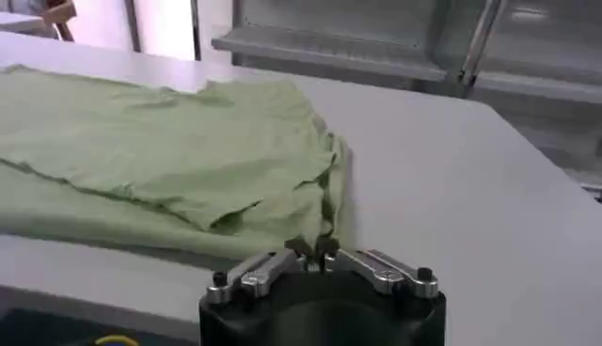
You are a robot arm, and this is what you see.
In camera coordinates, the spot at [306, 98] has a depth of 56.2 centimeters.
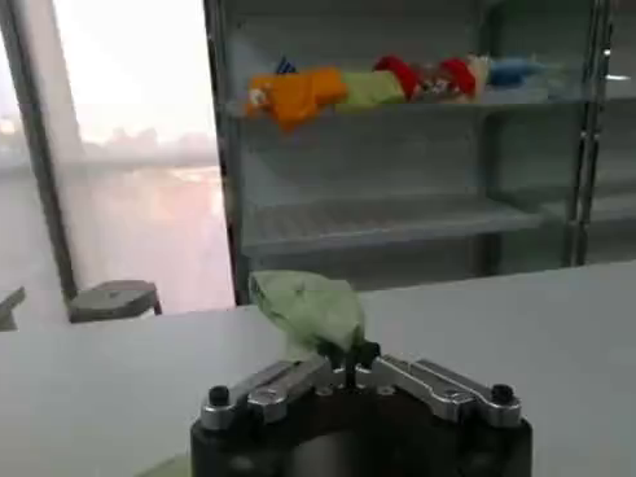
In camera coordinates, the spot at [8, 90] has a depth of 150.0 centimeters.
